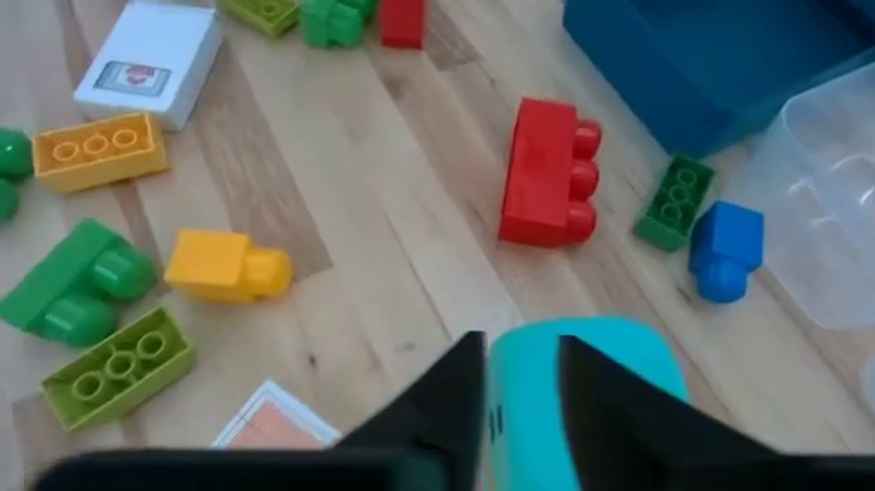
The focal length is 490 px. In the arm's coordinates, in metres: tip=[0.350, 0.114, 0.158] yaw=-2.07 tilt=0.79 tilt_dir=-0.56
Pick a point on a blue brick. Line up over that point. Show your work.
Blue brick: at (725, 258)
Going straight down, the gripper lands at: (477, 435)
Error right in the picture ≈ 0.149 m
Error up in the picture ≈ 0.102 m
Picture right, in the arm's axes = (cos(yaw), sin(yaw)) = (cos(-2.07), sin(-2.07)) = (-0.479, -0.878)
Picture up, in the arm's axes = (-sin(yaw), cos(yaw)) = (0.878, -0.479)
Move = error right × picture right + error up × picture up = 0.149 × (-0.479, -0.878) + 0.102 × (0.878, -0.479) = (0.018, -0.180) m
New position = tip + move = (0.350, 0.114) + (0.018, -0.180) = (0.368, -0.066) m
Length of the move = √(0.018² + (-0.180)²) = 0.181 m
Already lined up (within 0.02 m)? 0.181 ≥ 0.02, so no
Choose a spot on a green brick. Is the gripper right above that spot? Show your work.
Green brick: at (124, 371)
Going straight down, the gripper lands at: (477, 435)
Error right in the picture ≈ -0.184 m
Error up in the picture ≈ 0.026 m
Picture right, in the arm's axes = (cos(yaw), sin(yaw)) = (cos(-2.07), sin(-2.07)) = (-0.479, -0.878)
Picture up, in the arm's axes = (-sin(yaw), cos(yaw)) = (0.878, -0.479)
Move = error right × picture right + error up × picture up = -0.184 × (-0.479, -0.878) + 0.026 × (0.878, -0.479) = (0.111, 0.149) m
New position = tip + move = (0.350, 0.114) + (0.111, 0.149) = (0.461, 0.263) m
Length of the move = √(0.111² + 0.149²) = 0.186 m
Lined up (within 0.02 m)? 0.186 ≥ 0.02, so no
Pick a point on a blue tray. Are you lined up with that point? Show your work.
Blue tray: at (706, 61)
Going straight down, the gripper lands at: (477, 435)
Error right in the picture ≈ 0.191 m
Error up in the picture ≈ 0.301 m
Picture right, in the arm's axes = (cos(yaw), sin(yaw)) = (cos(-2.07), sin(-2.07)) = (-0.479, -0.878)
Picture up, in the arm's axes = (-sin(yaw), cos(yaw)) = (0.878, -0.479)
Move = error right × picture right + error up × picture up = 0.191 × (-0.479, -0.878) + 0.301 × (0.878, -0.479) = (0.173, -0.312) m
New position = tip + move = (0.350, 0.114) + (0.173, -0.312) = (0.523, -0.198) m
Length of the move = √(0.173² + (-0.312)²) = 0.357 m
Lined up (within 0.02 m)? 0.357 ≥ 0.02, so no
